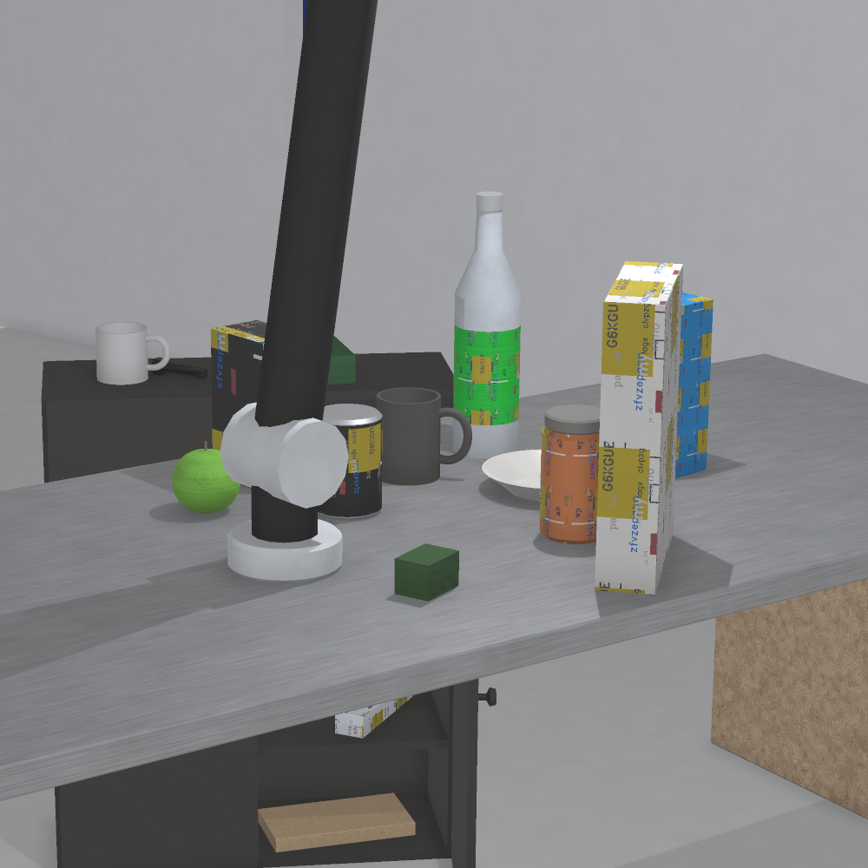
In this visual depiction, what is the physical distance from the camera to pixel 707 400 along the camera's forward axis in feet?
9.15

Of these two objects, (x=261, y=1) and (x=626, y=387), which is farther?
(x=261, y=1)

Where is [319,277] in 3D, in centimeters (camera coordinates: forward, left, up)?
(238.5, 11.0, 15.1)

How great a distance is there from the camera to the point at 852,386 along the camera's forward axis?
317.7cm

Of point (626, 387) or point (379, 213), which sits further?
point (379, 213)

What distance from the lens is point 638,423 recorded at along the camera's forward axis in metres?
2.36

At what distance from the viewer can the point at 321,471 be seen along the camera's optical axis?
242.0cm

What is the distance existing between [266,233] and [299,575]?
440.6 cm

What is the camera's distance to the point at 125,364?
12.390 feet

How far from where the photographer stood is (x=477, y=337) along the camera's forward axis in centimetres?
280.8

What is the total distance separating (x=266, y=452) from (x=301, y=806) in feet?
5.91

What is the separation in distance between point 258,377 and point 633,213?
3.45 metres

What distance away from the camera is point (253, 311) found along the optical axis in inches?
269.81

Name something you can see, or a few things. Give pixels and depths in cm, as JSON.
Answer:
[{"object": "box", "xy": [638, 426], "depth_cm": 236.0}, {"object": "can", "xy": [361, 465], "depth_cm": 260.2}]

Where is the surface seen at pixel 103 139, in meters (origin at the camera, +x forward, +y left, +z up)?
(7.062, 0.941, 0.840)

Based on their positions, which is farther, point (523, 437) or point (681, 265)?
point (523, 437)

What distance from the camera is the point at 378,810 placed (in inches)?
160.85

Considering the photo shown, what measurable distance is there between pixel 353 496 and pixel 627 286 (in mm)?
401
